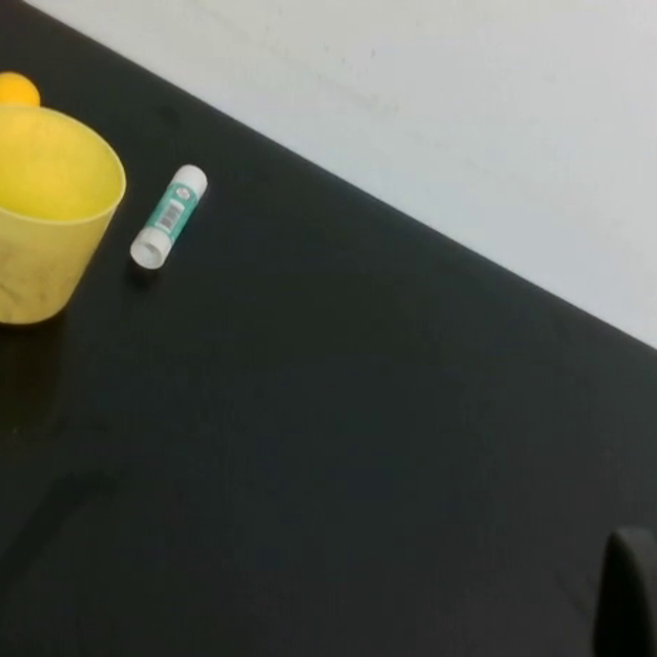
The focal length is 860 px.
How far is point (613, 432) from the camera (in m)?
0.598
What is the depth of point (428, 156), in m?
0.636
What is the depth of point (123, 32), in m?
0.625
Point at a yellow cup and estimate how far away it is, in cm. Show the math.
Position in the image: (34, 184)
Edge pixels: (34, 107), (34, 321)
Size in pixels = 321 - 107 = 214 px
Actual size: about 10.4 cm
Depth = focal length * actual size / size in pixels = 860 * 10.4 / 214 = 41.8 cm
